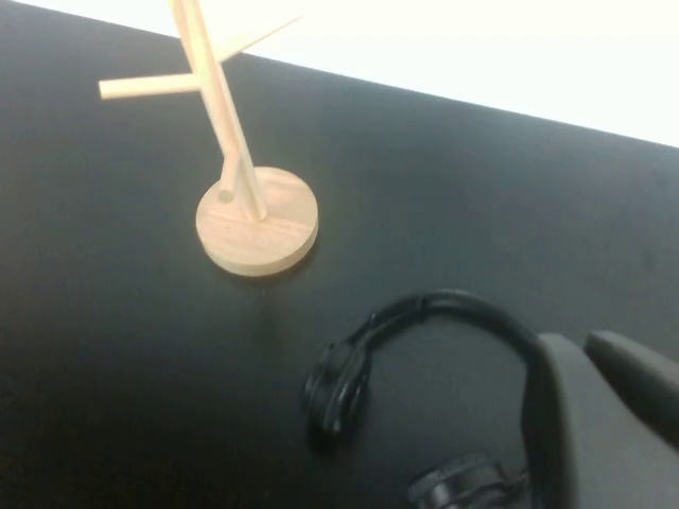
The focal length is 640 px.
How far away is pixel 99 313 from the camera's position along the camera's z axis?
1.889 ft

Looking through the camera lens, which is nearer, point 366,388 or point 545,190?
point 366,388

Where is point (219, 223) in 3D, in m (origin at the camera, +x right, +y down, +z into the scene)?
(-0.108, -0.037, 0.617)

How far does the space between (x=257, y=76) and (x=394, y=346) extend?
386mm

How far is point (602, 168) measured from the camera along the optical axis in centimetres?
65.7

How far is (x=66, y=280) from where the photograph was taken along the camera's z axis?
598mm

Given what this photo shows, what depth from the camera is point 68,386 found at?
533 millimetres

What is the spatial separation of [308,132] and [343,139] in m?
0.040

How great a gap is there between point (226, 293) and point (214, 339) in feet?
0.161

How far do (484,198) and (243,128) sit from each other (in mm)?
272

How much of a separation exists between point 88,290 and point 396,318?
0.282 m

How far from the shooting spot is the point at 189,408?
0.518m

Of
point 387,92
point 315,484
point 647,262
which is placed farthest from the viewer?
point 387,92

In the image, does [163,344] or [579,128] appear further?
[579,128]

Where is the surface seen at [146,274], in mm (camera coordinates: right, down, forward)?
(-172, 12, 600)

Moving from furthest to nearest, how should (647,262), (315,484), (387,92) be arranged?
1. (387,92)
2. (647,262)
3. (315,484)

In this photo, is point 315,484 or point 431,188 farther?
point 431,188

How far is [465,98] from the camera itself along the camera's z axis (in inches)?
28.82

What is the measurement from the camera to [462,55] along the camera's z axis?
70.8 cm

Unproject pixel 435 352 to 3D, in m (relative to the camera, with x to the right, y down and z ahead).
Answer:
(0.089, 0.077, 0.545)

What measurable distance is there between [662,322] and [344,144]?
0.351 metres

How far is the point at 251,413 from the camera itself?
1.690ft

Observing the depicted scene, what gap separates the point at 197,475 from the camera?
0.486m
